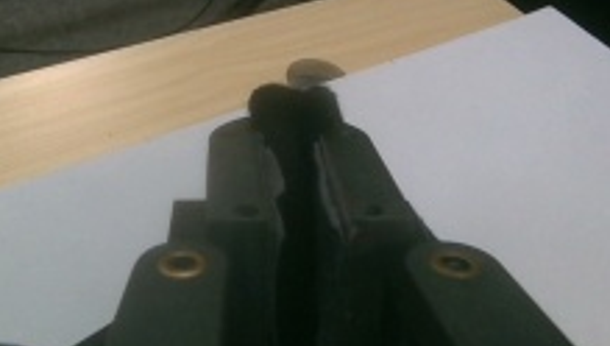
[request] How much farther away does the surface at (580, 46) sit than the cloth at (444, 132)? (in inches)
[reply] ~4.4 in.
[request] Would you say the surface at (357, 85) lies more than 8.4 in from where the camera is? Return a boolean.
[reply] True
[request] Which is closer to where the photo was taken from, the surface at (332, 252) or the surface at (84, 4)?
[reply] The surface at (332, 252).
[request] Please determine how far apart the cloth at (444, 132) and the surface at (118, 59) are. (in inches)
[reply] ~9.0 in.
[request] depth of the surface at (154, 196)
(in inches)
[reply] ~12.7 in.
